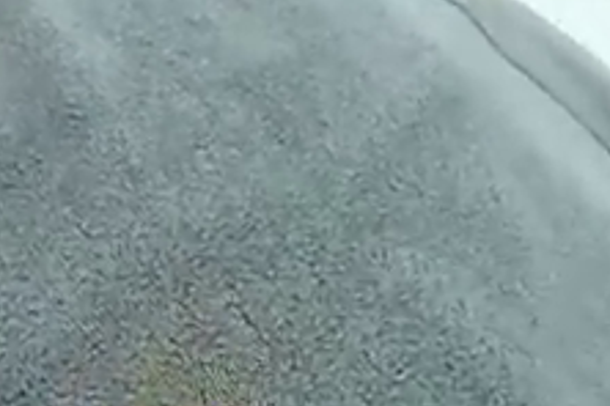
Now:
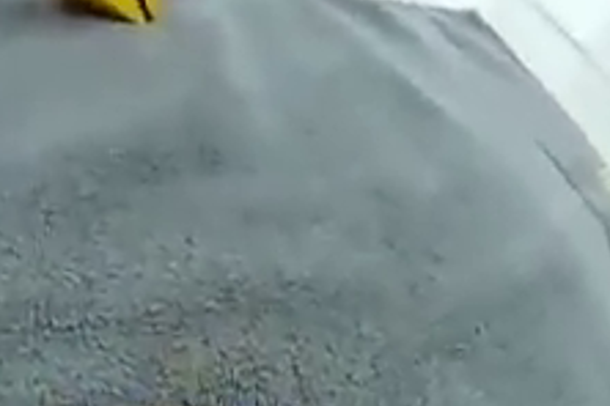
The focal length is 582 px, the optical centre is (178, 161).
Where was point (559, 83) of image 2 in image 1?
out of view
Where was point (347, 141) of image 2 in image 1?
[222, 37]
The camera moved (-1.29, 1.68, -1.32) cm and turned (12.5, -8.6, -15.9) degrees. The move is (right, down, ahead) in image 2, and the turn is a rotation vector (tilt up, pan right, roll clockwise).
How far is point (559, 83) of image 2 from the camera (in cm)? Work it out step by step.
In image 1: out of view, so can't triangulate
Depth ~ 33.5 cm
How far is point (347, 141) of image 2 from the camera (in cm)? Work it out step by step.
In image 1: (222, 37)
Lens distortion: small
Corrected for the turn = (222, 37) rotated by (-12.5, 8.6, 15.9) degrees = (324, 192)
Parallax in y = 192 - 141 = 51 px
Pixels from centre = 192 - 161 = 31 px
Depth = (focal length * move down - pixels from centre * move ahead) / parallax = (582 * 1.68 - 31 * (-1.32)) / 51 = (977.76 - (-40.92)) / 51 = 1018.68 / 51 = 20.0 cm
